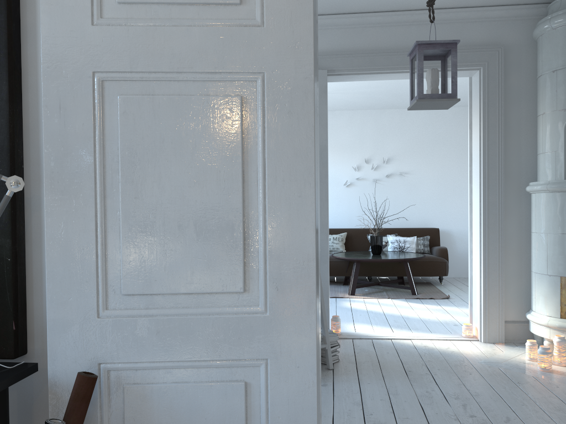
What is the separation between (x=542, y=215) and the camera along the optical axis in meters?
3.77

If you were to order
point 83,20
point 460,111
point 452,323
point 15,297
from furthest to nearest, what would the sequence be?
point 460,111 > point 452,323 > point 15,297 > point 83,20

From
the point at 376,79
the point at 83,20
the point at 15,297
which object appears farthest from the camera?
the point at 376,79

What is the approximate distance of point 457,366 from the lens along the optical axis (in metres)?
3.55

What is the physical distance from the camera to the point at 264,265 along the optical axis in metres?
1.23

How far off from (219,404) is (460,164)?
7.60m

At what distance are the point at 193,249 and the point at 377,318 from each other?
13.8ft

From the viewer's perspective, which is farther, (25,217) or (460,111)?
(460,111)

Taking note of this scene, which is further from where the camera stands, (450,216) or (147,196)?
(450,216)

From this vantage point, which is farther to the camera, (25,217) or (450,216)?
(450,216)

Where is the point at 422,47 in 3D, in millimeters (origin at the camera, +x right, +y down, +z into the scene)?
(730, -914, 2575)

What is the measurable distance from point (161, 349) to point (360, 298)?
529 cm

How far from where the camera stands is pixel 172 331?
1.22m

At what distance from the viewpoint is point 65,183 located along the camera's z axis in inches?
47.2

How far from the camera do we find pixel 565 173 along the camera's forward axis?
12.0 ft

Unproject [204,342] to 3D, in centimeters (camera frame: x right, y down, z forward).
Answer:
(-20, 30, 122)

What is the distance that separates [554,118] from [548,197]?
23.7 inches

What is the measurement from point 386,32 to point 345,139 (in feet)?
13.1

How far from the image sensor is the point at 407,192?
814 centimetres

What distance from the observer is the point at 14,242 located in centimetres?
134

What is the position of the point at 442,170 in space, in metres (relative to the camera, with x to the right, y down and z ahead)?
(2.63, -0.83, 8.07)

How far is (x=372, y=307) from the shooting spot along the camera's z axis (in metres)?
5.69

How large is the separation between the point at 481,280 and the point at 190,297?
3546mm
